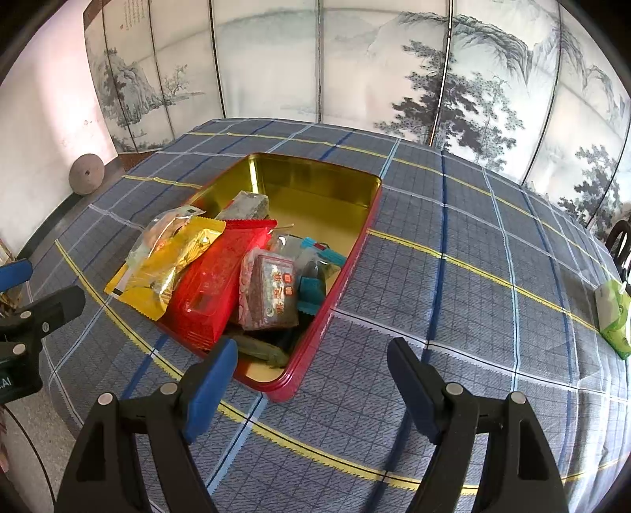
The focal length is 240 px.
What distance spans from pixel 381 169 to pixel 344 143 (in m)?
0.123

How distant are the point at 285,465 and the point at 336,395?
0.205ft

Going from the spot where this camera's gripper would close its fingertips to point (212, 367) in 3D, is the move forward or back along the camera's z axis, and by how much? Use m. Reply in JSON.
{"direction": "back", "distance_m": 0.051}

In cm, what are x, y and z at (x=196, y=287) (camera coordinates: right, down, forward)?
(-8.0, 1.0, 15.8)

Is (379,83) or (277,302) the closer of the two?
(277,302)

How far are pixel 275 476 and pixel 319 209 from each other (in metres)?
0.269

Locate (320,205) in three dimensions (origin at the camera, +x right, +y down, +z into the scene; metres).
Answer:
(0.011, -0.082, 0.286)

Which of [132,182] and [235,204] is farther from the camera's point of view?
[132,182]

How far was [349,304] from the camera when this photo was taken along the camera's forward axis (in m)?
0.202

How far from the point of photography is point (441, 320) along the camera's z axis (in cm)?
18.8

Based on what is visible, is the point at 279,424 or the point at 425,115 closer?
the point at 279,424

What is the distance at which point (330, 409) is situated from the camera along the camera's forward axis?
0.486 ft

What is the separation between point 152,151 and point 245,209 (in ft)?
5.785

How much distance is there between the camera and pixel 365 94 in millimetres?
747

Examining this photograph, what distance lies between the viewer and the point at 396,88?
67.0cm

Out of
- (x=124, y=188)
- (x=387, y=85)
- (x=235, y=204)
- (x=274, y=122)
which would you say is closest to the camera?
(x=235, y=204)

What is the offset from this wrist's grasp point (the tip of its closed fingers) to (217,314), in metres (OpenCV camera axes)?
(-0.059, -0.011, 0.013)

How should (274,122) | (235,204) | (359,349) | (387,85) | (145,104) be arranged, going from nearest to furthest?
(359,349), (235,204), (274,122), (387,85), (145,104)

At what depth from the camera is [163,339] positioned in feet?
0.587

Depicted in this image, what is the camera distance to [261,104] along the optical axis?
915mm

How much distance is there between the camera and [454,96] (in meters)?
0.584

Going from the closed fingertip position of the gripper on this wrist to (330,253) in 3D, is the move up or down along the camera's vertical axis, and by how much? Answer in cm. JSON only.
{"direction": "up", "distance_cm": 5.1}

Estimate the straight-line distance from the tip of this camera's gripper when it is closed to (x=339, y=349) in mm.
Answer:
56

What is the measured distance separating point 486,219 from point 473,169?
195mm

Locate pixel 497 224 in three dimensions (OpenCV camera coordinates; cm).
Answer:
(28.0, -7.3, 27.8)

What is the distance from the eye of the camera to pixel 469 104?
1.910ft

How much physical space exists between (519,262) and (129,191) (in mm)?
646
